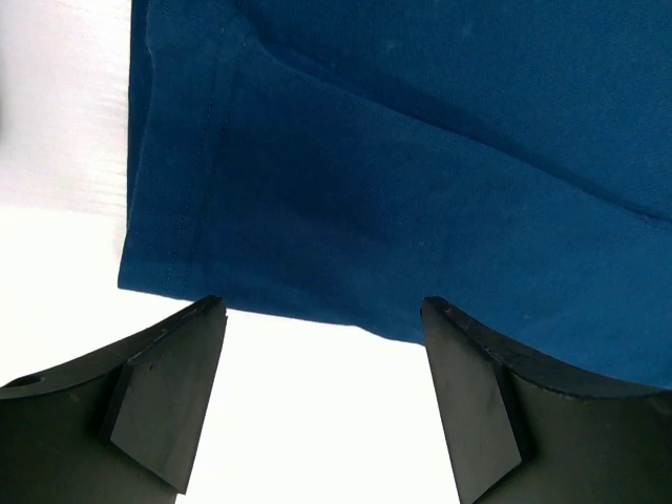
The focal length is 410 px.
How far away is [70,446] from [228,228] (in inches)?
4.28

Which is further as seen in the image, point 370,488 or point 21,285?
point 370,488

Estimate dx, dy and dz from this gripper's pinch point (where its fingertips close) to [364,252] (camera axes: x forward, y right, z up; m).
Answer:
(0.025, 0.017, 0.019)

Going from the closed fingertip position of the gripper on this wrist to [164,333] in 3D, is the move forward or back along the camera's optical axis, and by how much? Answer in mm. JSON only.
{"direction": "back", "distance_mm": 45}

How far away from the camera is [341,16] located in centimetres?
13.8

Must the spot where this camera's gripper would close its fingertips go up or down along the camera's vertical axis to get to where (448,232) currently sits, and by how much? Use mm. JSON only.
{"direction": "up", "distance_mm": 27}

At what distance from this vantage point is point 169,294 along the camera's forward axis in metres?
0.174

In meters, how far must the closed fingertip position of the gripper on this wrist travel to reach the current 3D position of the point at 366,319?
0.049

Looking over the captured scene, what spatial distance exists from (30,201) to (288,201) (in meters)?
0.103

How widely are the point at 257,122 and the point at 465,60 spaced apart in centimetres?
7.9

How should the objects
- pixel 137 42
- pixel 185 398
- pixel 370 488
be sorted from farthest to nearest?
1. pixel 370 488
2. pixel 137 42
3. pixel 185 398

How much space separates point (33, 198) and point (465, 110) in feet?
0.572

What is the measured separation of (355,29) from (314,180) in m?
0.054

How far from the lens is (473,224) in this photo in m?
0.169

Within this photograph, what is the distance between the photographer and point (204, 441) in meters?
0.240

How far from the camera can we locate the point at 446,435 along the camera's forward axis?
0.120m

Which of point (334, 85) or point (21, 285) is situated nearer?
point (334, 85)

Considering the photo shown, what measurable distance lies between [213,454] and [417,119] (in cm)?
22.1

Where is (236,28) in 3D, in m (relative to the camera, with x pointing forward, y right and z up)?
(0.127, -0.032, 0.071)

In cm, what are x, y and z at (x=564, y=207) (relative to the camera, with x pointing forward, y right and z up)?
(16.7, 9.2, 2.1)

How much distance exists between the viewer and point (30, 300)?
185 mm

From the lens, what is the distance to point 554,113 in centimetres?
16.0

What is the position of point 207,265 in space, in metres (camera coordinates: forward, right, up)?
(0.170, -0.055, -0.003)

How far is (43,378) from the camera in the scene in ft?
0.250

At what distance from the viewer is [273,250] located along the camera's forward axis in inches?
6.75

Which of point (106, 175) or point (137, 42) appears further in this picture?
point (106, 175)

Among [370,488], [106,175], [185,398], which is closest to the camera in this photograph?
[185,398]
